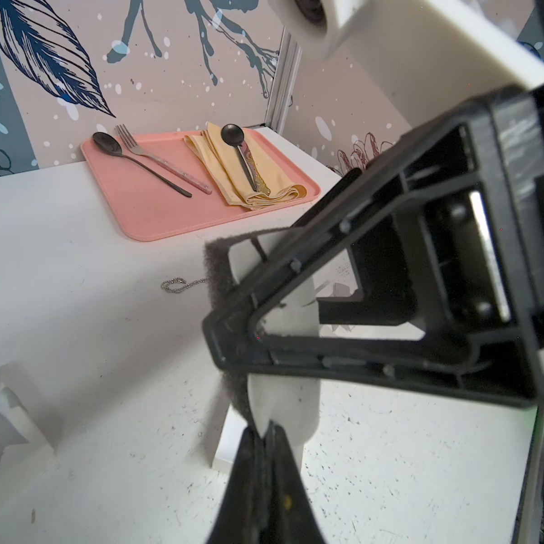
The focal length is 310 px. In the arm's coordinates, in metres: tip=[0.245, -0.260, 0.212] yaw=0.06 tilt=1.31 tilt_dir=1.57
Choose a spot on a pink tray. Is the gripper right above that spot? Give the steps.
Pink tray: at (155, 214)
Spot straight below the gripper: below the image
Offset right in the image ≈ -0.121 m
Offset up in the image ≈ 0.359 m
Image right, in the arm's axes = (cos(yaw), sin(yaw)) = (cos(0.06), sin(0.06)) = (0.998, 0.060)
Image up, in the arm's axes = (-sin(yaw), cos(yaw)) = (-0.060, 0.998)
Move = offset right × image right + offset up × image up = -0.121 × (0.998, 0.060) + 0.359 × (-0.060, 0.998) = (-0.142, 0.351) m
New position = tip + move = (0.245, -0.260) + (-0.142, 0.351) = (0.103, 0.091) m
Length of the move = √((-0.142)² + 0.351²) = 0.379 m
Lined up (within 0.02 m)? 0.379 ≥ 0.02, so no
